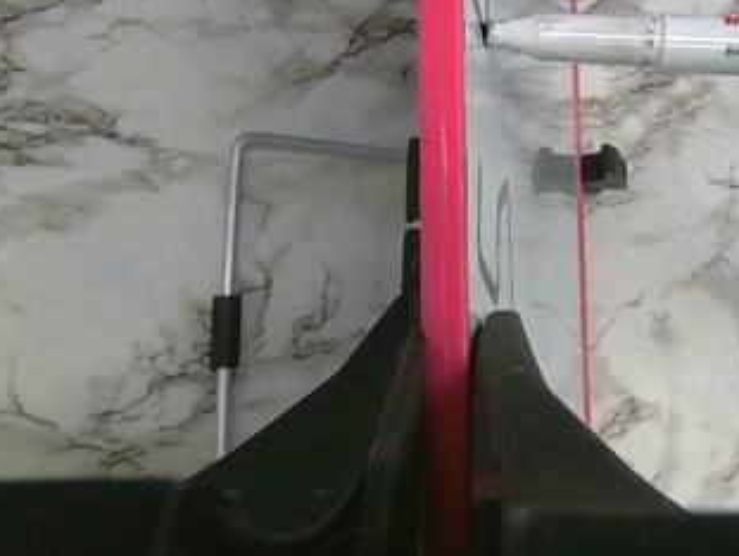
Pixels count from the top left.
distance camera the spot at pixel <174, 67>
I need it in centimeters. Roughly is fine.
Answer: Depth: 35 cm.
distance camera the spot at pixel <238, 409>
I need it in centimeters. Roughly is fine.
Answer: Depth: 35 cm.
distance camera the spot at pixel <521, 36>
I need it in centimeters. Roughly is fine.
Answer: Depth: 15 cm.
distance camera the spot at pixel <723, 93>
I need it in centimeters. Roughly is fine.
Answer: Depth: 46 cm.
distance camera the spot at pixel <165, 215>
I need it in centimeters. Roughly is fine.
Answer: Depth: 35 cm.
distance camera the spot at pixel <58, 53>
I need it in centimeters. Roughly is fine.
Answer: Depth: 34 cm.
